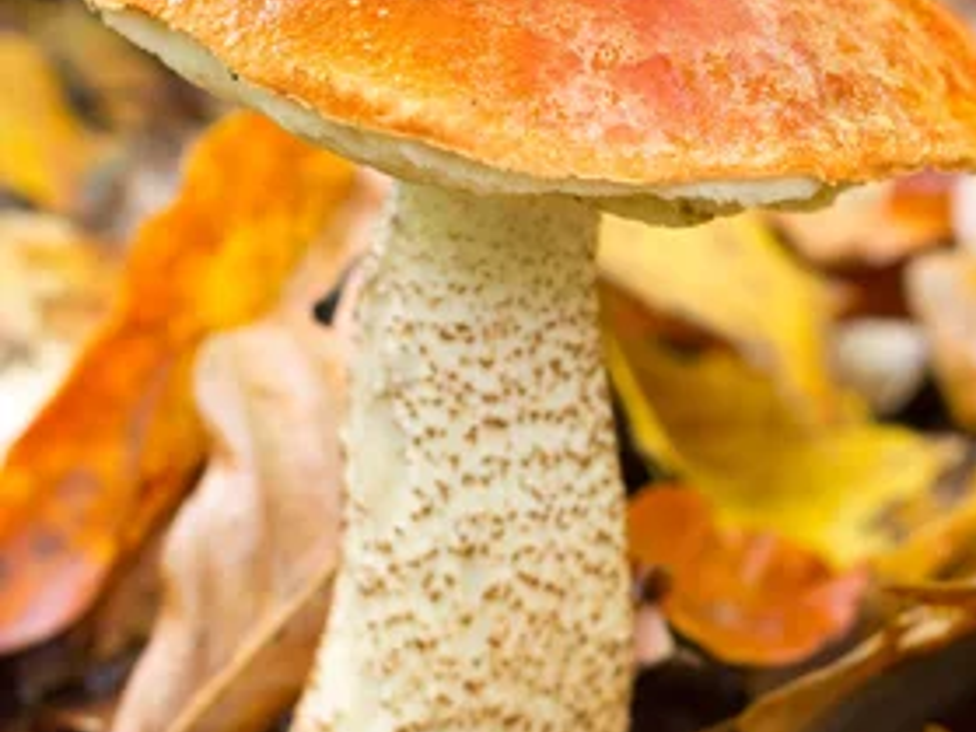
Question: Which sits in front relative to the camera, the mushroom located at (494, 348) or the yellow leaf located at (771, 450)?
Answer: The mushroom is in front.

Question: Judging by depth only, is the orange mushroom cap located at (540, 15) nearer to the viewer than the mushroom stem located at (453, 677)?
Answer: yes

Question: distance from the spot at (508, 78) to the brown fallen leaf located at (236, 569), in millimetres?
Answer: Close to 120 mm.

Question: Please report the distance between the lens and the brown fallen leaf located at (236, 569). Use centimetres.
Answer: Roughly 37.4 cm.

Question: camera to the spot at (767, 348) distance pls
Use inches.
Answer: It's 17.7 in away.

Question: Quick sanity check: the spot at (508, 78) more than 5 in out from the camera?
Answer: yes

